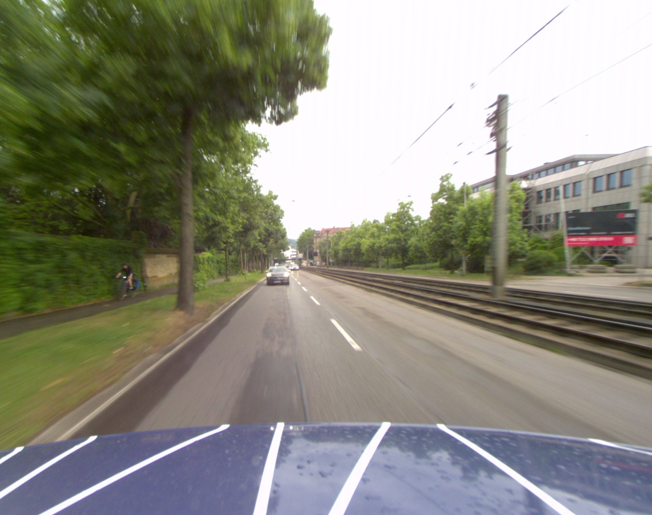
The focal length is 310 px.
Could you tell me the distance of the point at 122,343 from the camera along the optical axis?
508 centimetres

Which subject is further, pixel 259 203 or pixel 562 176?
pixel 562 176

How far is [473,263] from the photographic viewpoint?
4287 centimetres

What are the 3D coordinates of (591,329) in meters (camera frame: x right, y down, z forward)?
(5.75, 1.62, 7.86)

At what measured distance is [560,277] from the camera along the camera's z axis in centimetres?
2960

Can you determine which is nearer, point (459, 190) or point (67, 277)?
point (67, 277)

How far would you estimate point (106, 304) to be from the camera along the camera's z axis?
37.9 feet

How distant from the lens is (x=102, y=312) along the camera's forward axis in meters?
9.46

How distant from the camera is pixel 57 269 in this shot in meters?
9.22

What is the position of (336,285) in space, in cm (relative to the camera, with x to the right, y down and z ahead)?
(49, 193, 2139)

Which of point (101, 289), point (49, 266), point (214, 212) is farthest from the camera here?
point (214, 212)

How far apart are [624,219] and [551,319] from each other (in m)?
29.7

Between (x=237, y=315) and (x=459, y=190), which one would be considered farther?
(x=459, y=190)

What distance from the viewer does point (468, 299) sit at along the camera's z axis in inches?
544

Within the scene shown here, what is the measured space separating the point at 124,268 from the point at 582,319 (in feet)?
51.1

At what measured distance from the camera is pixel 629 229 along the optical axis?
30.9 meters

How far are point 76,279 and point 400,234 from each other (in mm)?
48546

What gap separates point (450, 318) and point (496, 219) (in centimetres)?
552

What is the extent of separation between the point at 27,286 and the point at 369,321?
9857 mm

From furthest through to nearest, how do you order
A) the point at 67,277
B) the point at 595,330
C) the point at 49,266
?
the point at 67,277 > the point at 49,266 > the point at 595,330

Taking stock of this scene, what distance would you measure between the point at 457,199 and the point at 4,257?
3967 centimetres

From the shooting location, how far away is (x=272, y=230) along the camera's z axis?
4028cm

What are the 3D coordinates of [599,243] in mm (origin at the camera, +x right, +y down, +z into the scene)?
(23647, -1175, 31621)
